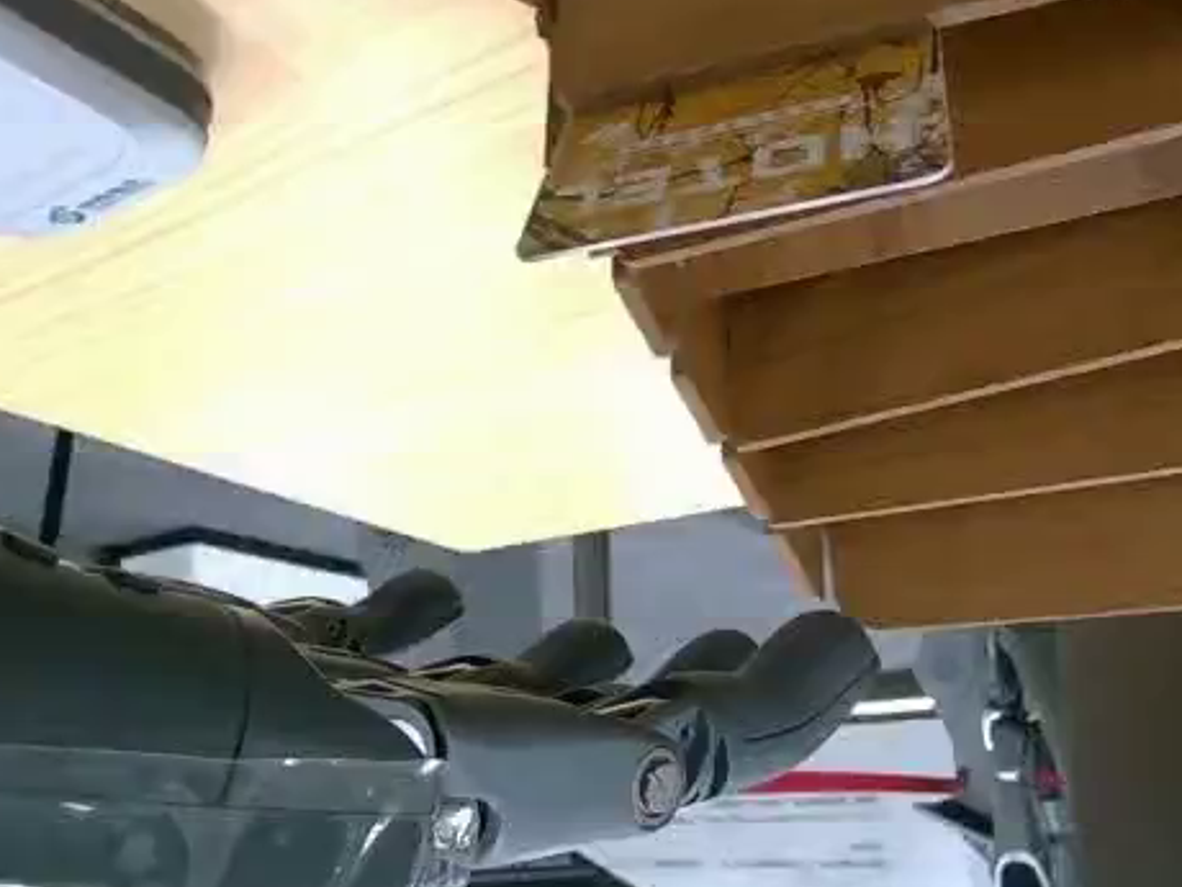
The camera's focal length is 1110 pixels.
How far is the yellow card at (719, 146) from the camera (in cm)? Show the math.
True span ≈ 5.3 cm
Edge pixels: (543, 180), (947, 104)
Span in the image = √((947 − 543)² + (180 − 104)²) = 411 px
Depth = focal length × true span / span in the image = 1110 × 5.3 / 411 = 14.3 cm
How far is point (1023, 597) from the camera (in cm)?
23.2
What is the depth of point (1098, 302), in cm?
18.9
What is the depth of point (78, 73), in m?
0.25
